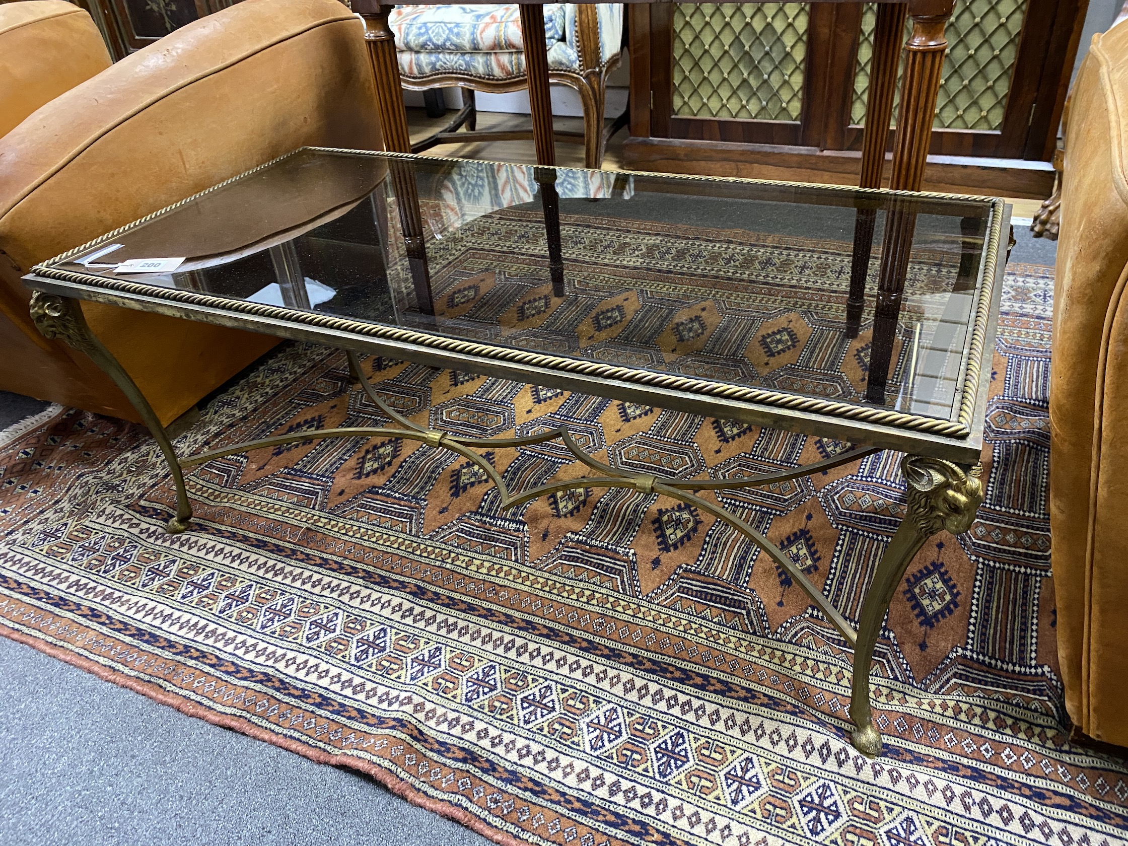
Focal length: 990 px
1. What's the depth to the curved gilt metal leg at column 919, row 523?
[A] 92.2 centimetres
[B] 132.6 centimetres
[A] 92.2 centimetres
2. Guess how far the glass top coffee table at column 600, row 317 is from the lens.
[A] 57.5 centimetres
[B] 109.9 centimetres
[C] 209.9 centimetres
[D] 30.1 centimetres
[B] 109.9 centimetres
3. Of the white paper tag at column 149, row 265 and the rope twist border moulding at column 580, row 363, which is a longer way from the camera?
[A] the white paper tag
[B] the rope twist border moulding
[A] the white paper tag
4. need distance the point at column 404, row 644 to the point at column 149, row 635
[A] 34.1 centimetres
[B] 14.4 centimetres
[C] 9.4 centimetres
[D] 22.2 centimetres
[A] 34.1 centimetres
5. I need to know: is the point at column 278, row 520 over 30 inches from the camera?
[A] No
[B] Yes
[B] Yes
